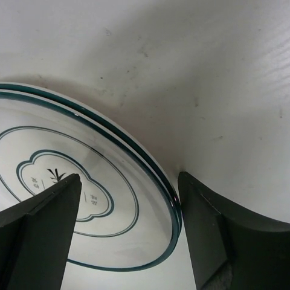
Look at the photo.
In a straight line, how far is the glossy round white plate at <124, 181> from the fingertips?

The fingertips are 0.3in from the glossy round white plate at <124, 181>.

